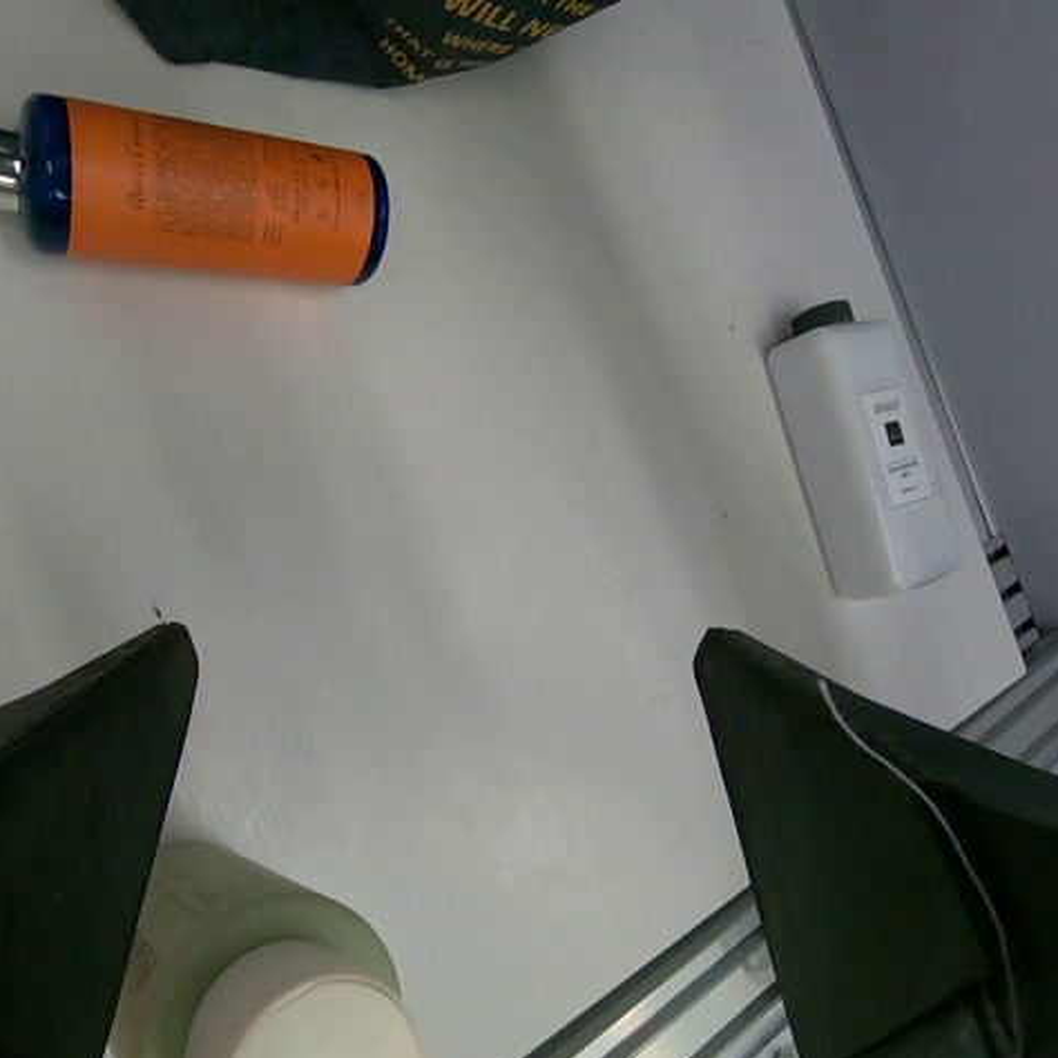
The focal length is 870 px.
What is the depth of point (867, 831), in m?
0.091
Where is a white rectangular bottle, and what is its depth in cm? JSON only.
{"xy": [873, 454], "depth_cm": 50.5}
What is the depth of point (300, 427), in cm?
38.0
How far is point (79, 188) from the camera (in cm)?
30.2
